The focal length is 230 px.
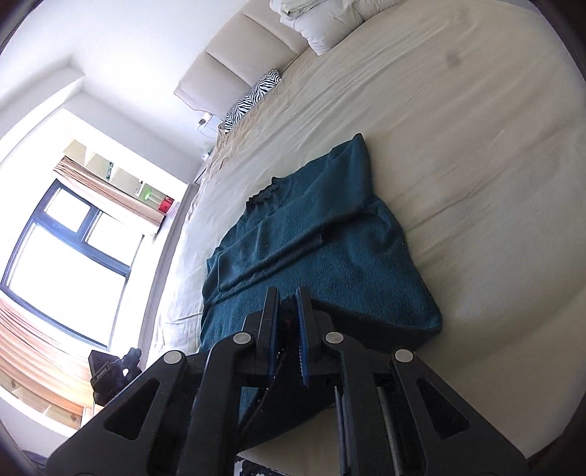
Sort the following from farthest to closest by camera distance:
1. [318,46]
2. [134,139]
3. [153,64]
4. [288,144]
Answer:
[134,139], [153,64], [318,46], [288,144]

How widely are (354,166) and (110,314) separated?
114.89 inches

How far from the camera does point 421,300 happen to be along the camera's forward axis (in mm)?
180

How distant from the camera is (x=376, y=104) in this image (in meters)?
0.38

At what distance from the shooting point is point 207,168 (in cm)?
143.0

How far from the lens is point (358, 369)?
0.06 m

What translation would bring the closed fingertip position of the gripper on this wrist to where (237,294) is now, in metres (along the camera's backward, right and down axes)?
(-0.318, -0.103, 0.085)

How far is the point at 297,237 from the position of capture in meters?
0.35

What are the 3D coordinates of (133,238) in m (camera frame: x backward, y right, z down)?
(-2.520, -2.036, 0.042)

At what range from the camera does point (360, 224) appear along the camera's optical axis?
285 millimetres

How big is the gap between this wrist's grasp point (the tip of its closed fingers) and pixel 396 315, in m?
0.14

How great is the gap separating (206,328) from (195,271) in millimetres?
252

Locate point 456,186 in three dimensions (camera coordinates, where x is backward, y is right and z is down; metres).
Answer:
(-0.206, 0.198, -0.057)

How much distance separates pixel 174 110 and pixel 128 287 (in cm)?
205.3

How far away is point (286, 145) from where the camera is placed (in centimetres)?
60.1

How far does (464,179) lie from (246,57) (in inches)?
72.43

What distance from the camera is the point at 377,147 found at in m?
0.33

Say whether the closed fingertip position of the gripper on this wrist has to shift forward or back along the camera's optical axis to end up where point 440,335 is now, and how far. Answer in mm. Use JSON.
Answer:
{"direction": "forward", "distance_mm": 30}

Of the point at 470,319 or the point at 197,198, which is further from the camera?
the point at 197,198

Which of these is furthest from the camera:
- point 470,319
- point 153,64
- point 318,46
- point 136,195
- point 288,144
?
point 136,195

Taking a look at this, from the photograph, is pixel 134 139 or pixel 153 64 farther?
pixel 134 139

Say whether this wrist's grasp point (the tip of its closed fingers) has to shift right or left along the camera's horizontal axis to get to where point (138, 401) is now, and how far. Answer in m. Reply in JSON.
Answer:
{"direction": "left", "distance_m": 0.047}

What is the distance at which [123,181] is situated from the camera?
7.387 ft

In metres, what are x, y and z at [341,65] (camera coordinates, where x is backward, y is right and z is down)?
(-0.632, 0.198, -0.612)

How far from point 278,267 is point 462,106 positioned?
1.316ft

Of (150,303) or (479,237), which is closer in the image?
(479,237)

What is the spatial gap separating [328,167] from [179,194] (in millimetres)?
2391
